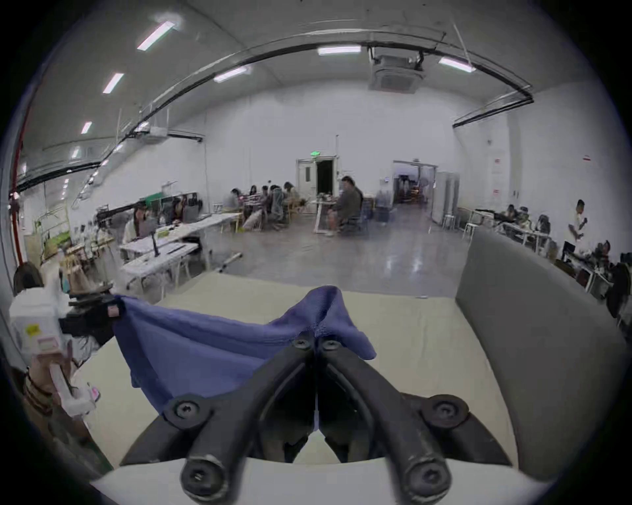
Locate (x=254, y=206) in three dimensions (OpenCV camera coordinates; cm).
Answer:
(-161.1, -120.4, 463.0)

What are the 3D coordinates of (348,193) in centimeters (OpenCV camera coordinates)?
(67.1, -122.1, 369.9)

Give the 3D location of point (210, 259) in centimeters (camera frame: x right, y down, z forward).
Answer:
(-186.1, 12.3, 297.0)

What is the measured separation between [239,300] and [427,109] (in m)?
8.007

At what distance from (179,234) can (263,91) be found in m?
7.332

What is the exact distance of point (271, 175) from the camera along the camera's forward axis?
22.227ft

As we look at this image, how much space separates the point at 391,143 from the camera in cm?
553.5

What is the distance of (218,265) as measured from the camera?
8.866ft

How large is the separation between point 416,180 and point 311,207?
13.910 ft

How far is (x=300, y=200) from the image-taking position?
5878mm

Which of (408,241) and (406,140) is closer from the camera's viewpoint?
(408,241)

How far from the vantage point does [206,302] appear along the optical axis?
3.463 ft

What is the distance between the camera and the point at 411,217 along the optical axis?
674.2 cm

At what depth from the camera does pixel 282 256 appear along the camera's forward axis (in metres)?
3.154

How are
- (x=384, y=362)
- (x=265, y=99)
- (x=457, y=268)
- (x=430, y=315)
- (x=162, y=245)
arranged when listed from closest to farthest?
(x=384, y=362) < (x=430, y=315) < (x=162, y=245) < (x=457, y=268) < (x=265, y=99)

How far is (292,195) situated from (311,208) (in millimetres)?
1754

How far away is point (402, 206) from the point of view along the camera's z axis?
672.6cm

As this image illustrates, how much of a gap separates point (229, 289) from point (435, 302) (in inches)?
54.81

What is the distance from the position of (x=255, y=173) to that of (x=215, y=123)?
3317 mm

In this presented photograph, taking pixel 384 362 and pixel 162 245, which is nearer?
pixel 384 362

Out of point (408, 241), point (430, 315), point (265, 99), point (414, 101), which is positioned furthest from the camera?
point (265, 99)

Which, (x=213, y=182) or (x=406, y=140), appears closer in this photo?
(x=406, y=140)

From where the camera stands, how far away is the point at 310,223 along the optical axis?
548.4 cm
